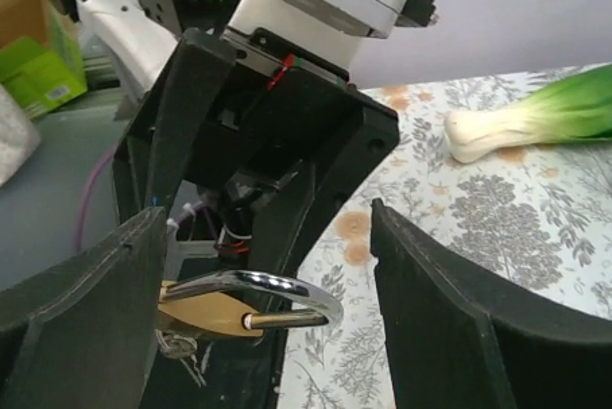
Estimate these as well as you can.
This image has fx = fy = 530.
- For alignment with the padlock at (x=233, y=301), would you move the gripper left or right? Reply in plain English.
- The padlock at (x=233, y=301)? left.
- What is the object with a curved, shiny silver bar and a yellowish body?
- It is a padlock.
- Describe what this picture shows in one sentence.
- A black robot gripper is near a brass-coloured padlock with a shiny metal shackle and keys, with a leek lying on a floral-patterned cloth to the right and the jaws of the camera's own gripper at the bottom.
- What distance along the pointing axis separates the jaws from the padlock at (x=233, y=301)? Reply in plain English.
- Looks like 1.5 cm.
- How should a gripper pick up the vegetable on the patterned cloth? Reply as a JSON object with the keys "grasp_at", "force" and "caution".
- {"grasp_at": "the firm white stalk", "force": "gentle but secure", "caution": "avoid squeezing or tearing the green leaves"}
